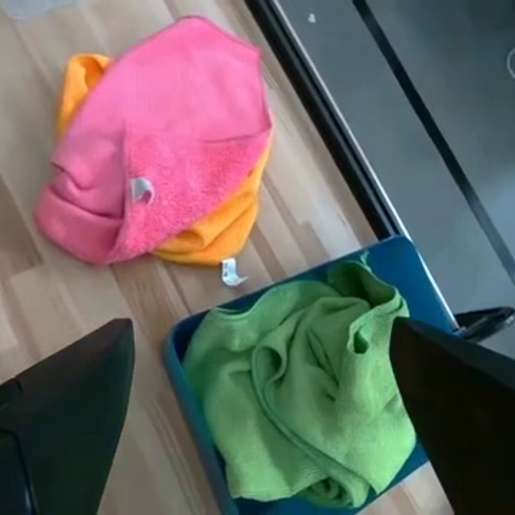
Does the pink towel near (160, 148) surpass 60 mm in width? yes
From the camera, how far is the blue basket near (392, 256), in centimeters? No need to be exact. About 43 cm from the camera.
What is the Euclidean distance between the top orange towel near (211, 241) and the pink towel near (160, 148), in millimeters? Around 90 mm.
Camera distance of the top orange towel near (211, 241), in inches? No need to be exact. Depth: 16 in.
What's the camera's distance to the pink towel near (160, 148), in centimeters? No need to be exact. About 38 cm from the camera.
